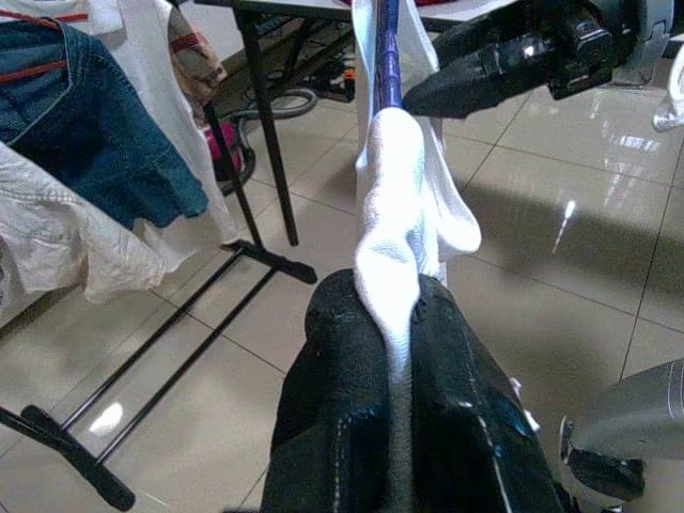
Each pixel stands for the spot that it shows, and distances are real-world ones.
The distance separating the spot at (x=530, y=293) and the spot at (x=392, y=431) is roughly 113 cm.
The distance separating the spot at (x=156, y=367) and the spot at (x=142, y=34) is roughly 72 cm.
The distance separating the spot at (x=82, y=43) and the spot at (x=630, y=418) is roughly 82 cm.
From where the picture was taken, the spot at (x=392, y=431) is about 6 cm away.
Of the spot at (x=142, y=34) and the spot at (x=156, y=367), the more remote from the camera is the spot at (x=156, y=367).
